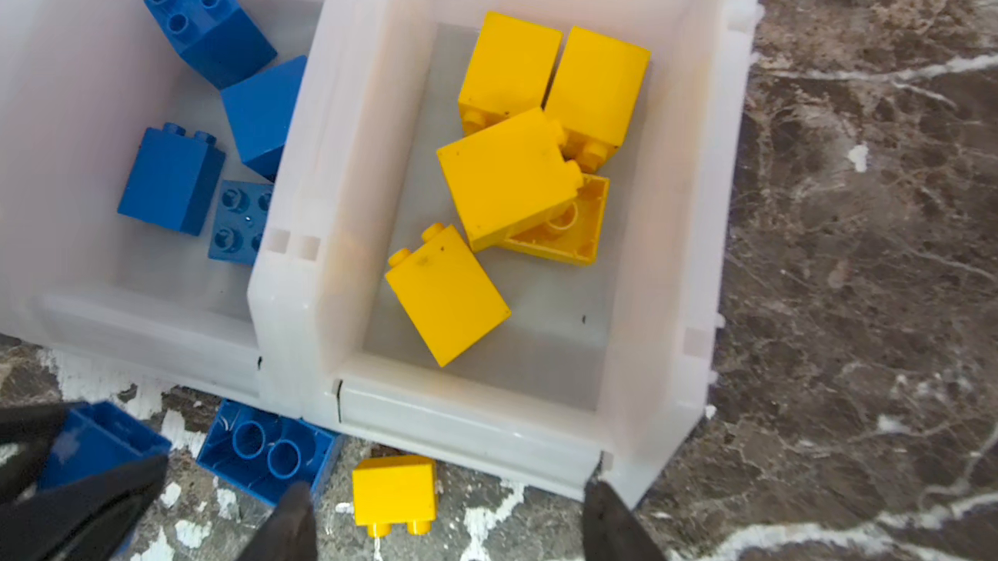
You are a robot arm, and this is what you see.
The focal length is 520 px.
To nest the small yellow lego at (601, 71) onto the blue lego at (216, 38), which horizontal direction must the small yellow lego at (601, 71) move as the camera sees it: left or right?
left
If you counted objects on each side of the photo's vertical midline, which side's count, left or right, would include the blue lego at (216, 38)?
left
